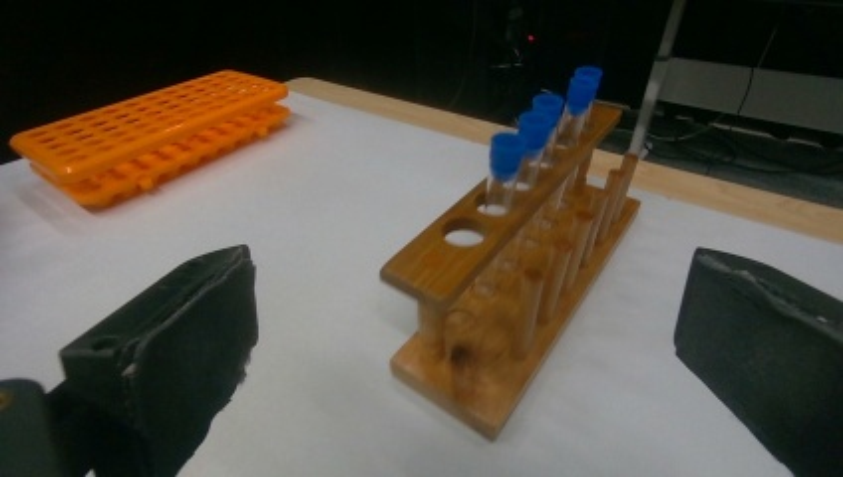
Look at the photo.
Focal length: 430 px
To get to the orange rack at <106, 154>, which way along the depth axis does the blue-capped test tube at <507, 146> move, closer to the camera or farther from it?
farther
From the camera's view, to reach the orange rack at <106, 154>, which way must the wooden test-tube rack at <470, 360> travel horizontally?
left
In the picture, does the path from the blue-capped test tube to the wooden test-tube rack at <470, 360> go down or up?
down
Which horizontal direction in the frame leads the blue-capped test tube to the orange rack at <106, 154>?
left
